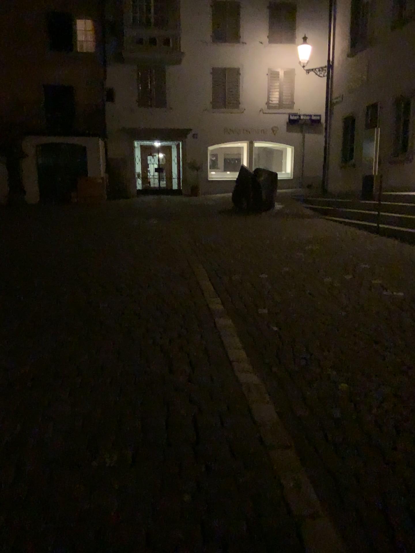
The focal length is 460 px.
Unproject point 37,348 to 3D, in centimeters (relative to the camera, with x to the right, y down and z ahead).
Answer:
(-121, 55, 326)

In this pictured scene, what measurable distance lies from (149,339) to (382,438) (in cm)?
182

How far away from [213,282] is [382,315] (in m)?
1.79

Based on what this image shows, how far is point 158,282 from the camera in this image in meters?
4.98

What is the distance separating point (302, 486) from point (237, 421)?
0.55m

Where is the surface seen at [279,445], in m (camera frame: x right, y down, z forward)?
(0.35, 0.85, 2.24)

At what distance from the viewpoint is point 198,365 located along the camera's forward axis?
3.08 meters

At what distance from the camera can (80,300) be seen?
4.38 metres

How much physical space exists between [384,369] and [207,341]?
49.5 inches

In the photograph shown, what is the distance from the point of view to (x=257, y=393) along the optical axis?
2.70m

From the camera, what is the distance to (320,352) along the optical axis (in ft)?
10.7

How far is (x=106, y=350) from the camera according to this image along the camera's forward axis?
3.27 metres

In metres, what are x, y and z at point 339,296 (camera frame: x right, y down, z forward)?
(1.30, 0.25, 4.48)

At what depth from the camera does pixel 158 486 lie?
1933mm

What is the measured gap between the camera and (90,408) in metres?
2.49

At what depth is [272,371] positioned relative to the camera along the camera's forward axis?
300 cm
